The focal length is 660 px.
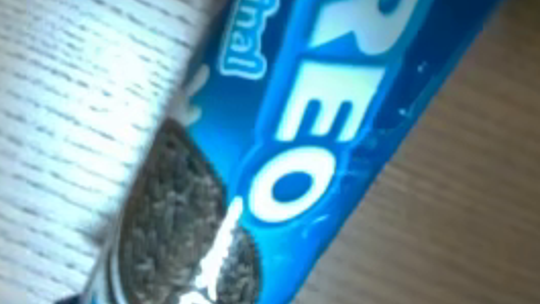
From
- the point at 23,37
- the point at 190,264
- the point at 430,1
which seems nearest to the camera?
the point at 430,1

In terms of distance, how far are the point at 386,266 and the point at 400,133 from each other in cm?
6.8

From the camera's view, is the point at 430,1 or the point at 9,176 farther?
the point at 9,176

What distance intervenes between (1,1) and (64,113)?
0.030 metres

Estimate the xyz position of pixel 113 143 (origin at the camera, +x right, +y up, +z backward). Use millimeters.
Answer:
(-40, 2, -164)

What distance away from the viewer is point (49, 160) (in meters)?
0.167

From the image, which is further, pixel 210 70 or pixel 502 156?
pixel 502 156

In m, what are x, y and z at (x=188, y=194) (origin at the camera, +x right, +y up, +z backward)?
(-0.016, -0.008, -0.124)

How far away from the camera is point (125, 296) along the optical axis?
0.137 m

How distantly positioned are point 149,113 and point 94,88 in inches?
0.57

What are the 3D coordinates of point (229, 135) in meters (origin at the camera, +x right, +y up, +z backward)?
(-0.007, 0.003, -0.118)

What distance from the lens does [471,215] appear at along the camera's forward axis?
0.172 meters

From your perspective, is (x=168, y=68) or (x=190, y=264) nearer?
(x=190, y=264)

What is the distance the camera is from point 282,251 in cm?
12.7

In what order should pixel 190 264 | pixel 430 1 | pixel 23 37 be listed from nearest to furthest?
pixel 430 1, pixel 190 264, pixel 23 37

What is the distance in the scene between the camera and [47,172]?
0.169m

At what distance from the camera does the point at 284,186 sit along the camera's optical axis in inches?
4.71

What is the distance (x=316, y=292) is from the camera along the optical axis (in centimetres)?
18.5

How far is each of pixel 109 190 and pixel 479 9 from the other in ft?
0.337

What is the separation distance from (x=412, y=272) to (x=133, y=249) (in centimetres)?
8.2

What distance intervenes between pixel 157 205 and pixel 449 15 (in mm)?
64

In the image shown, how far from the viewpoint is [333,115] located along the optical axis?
114mm

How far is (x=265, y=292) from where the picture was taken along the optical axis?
132 mm
